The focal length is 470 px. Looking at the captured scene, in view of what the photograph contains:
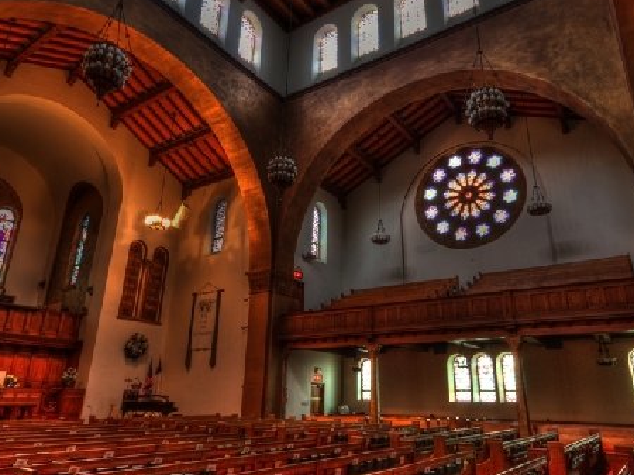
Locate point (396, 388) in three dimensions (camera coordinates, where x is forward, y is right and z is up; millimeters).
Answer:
(13493, 2341, -4426)

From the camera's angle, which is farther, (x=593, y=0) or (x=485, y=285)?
(x=485, y=285)

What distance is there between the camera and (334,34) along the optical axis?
1221cm

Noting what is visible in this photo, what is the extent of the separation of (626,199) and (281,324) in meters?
8.83

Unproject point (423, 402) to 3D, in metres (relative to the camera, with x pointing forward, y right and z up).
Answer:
(12.97, 3.01, -4.66)

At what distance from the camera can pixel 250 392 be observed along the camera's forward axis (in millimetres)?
10379

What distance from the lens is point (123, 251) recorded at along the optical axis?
11848 millimetres

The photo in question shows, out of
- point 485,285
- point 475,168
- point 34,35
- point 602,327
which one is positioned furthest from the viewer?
point 475,168

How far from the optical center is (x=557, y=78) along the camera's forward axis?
8312 mm

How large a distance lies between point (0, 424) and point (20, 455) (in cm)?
403

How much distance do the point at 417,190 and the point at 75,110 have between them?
954cm

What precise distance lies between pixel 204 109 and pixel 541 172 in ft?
29.3

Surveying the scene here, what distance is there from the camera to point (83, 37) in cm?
1007

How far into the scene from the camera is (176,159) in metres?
13.2

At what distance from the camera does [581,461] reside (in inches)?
156

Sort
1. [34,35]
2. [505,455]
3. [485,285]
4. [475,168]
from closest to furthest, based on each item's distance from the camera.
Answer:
[505,455] → [34,35] → [485,285] → [475,168]

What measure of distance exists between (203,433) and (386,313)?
5182mm

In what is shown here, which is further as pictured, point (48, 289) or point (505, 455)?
point (48, 289)

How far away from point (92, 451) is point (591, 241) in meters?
11.7

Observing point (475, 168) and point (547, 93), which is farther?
point (475, 168)

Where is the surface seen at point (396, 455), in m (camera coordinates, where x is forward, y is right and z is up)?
(3.91, 0.68, -1.87)

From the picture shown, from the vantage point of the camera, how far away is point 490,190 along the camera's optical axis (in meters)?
13.4

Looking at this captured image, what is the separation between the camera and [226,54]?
10609 millimetres
